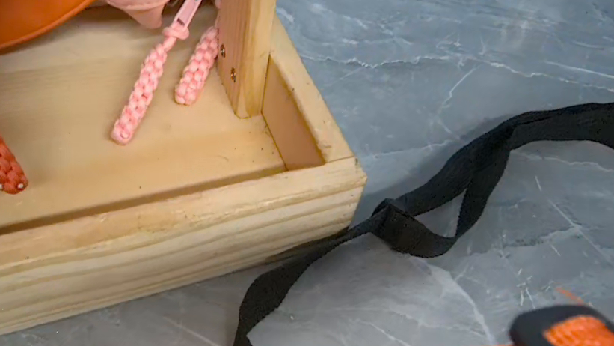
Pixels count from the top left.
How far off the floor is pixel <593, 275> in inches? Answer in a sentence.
It's 0.0 inches up.
